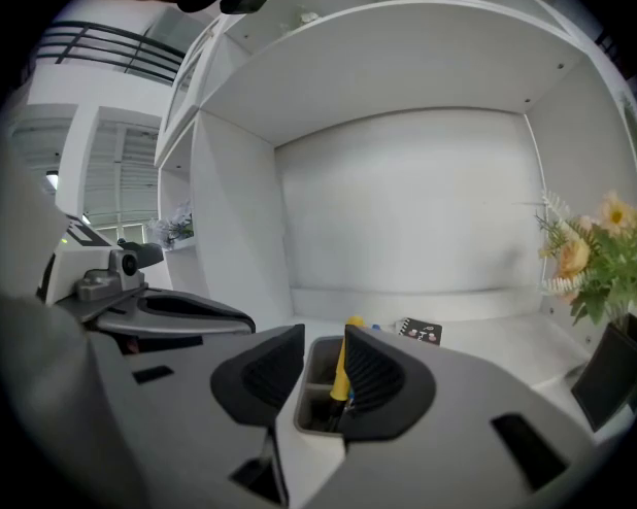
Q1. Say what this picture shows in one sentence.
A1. A wide-angle view from a gripper shows its dark jaws in front of a grey container holding a yellow object, inside a white shelving unit with flowers on the right.

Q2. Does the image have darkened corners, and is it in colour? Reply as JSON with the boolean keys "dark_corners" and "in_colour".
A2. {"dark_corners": true, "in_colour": true}

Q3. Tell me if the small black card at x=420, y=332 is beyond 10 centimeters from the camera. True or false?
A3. True

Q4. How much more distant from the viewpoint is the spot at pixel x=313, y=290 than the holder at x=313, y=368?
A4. Depth difference is 24.2 centimeters.

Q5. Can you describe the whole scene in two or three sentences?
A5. A grey gripper with black ridged fingertips reaches toward a white shelf unit, where a grey container with a yellow item in it sits beside a small black patterned object. On the right is a dark vase of peach and yellow flowers with green leaves. Behind the unit on the left there is more robot-like equipment, and a dark railing on an upper level.

